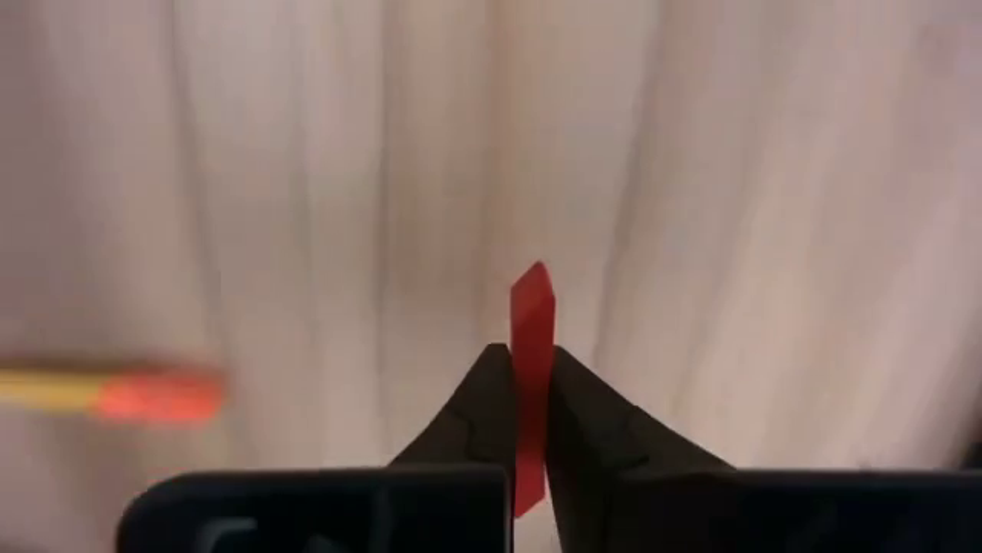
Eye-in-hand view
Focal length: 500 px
Tell me the sideways offset of the thin red eraser at x=528, y=381 relative to the end effector.
Left by 3 mm.

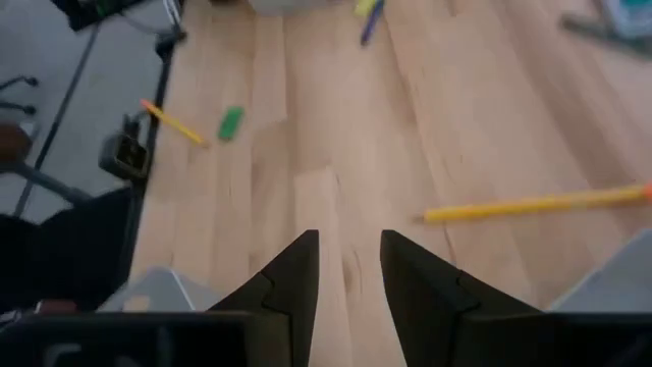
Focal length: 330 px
Tell me the sideways offset of the green eraser relative to the end effector.
Left by 129 mm.

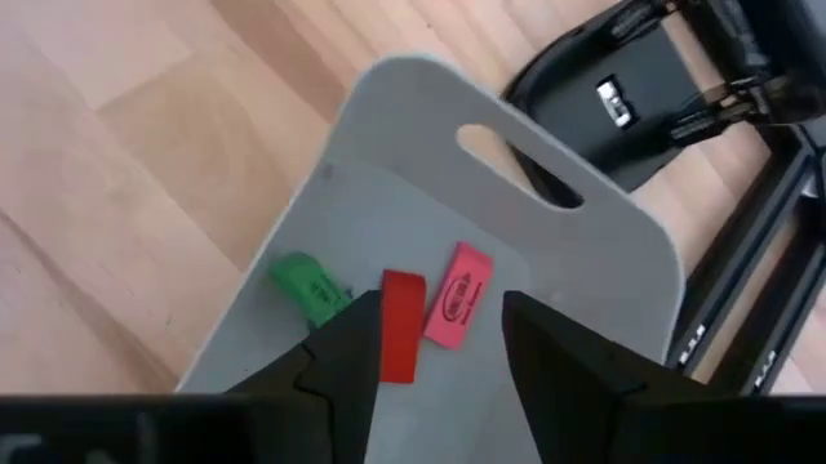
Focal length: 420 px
Tell me the sideways offset of the green eraser at x=306, y=286 relative to the end effector.
Left by 53 mm.

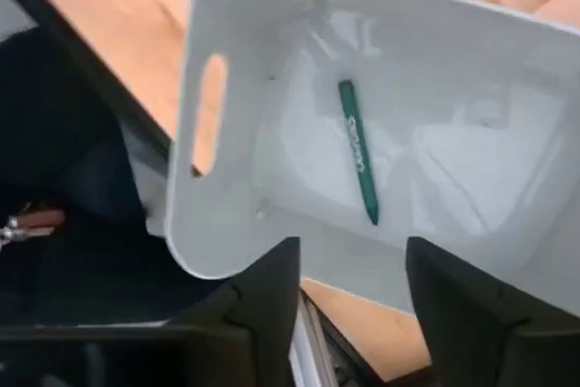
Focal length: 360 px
Tell me the sideways offset of the white-looking bin at x=439, y=64 relative to the end effector.
Right by 48 mm.

